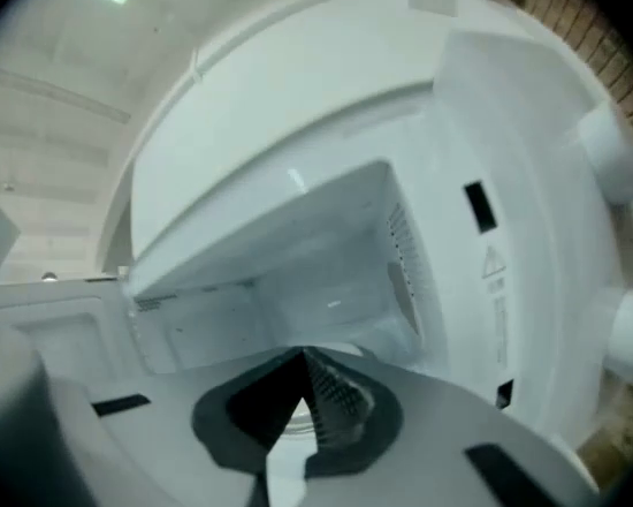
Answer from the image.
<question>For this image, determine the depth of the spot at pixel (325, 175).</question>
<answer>around 8.3 centimetres</answer>
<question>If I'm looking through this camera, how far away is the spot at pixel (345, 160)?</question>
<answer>around 7.9 centimetres</answer>
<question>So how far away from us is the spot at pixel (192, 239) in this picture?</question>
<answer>around 10.6 centimetres</answer>
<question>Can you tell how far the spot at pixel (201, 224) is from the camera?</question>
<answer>around 10.2 centimetres</answer>
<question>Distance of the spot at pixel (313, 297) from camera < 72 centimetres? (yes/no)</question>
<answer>yes</answer>
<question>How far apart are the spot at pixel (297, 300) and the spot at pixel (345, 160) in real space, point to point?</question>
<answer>around 33.8 centimetres</answer>
